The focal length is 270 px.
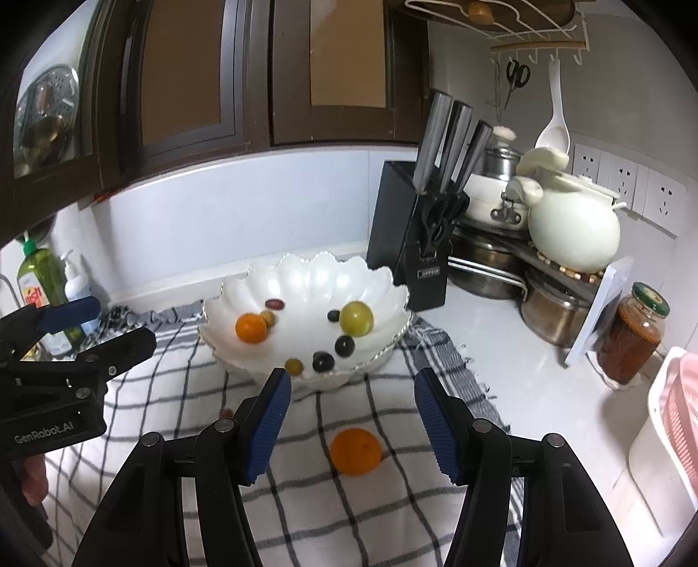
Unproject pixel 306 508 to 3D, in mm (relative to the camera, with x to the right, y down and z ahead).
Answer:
(-41, 181, 180)

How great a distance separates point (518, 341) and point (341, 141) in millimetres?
492

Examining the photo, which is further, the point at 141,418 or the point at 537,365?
the point at 537,365

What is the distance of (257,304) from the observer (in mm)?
414

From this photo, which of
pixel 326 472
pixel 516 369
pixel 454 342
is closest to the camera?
pixel 326 472

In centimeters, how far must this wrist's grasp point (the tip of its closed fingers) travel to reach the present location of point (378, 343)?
20.7

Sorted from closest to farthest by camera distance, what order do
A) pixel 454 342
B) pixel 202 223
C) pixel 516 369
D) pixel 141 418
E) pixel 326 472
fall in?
pixel 326 472, pixel 141 418, pixel 516 369, pixel 454 342, pixel 202 223

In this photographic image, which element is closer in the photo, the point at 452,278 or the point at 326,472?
the point at 326,472

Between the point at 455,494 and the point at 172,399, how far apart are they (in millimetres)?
338

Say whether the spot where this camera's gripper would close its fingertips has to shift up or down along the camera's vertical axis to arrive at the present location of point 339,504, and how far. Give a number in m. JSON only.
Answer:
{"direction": "down", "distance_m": 0.142}

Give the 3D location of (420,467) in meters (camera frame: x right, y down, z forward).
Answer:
(0.064, 0.158, 0.213)

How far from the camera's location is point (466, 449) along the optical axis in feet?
0.219

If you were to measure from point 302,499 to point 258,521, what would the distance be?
48 millimetres

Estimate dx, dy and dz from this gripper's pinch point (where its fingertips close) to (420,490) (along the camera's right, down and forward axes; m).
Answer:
(0.059, 0.135, 0.063)

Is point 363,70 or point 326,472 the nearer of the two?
point 326,472

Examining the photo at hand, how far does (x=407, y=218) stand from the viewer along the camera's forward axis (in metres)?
0.339

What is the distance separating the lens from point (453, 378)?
1.006 ft

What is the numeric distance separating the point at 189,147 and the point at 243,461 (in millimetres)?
612

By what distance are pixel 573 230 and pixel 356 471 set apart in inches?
14.40

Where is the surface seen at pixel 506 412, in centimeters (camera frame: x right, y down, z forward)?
(17.8, 13.0, 25.6)

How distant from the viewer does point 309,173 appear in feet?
1.418

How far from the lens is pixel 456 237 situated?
1.481 ft

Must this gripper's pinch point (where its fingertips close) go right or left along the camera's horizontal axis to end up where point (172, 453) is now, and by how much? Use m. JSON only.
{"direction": "left", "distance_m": 0.058}

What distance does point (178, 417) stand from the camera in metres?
0.248

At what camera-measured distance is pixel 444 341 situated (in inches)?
14.32

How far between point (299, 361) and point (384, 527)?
8.07 inches

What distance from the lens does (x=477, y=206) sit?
16.01 inches
